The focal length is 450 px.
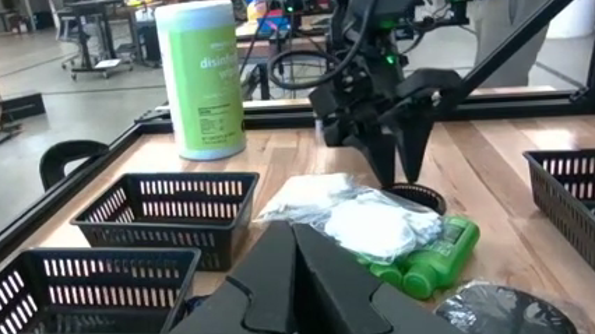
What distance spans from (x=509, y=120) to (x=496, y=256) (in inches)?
15.07

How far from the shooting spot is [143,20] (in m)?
4.61

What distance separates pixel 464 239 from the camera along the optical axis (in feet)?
1.29

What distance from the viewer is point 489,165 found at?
585 millimetres

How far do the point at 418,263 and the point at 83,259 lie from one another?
0.880 feet

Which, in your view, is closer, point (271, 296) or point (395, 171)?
point (271, 296)

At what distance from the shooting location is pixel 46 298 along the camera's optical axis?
0.35 m

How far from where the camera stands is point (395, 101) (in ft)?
1.56

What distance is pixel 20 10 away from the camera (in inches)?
176.57

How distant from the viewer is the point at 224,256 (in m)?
0.39

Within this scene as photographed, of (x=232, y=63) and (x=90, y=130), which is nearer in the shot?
(x=232, y=63)

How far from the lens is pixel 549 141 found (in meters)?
0.64

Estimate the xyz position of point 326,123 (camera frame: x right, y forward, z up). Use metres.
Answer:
(0.034, 0.570, 0.053)

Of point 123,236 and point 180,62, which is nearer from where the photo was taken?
point 123,236

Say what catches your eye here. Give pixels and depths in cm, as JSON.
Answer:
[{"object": "table", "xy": [553, 218], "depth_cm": 44.6}]

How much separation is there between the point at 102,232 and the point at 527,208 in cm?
42.0

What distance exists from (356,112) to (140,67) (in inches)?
200.12

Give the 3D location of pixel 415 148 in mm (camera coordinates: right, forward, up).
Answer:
(124, 500, 19)
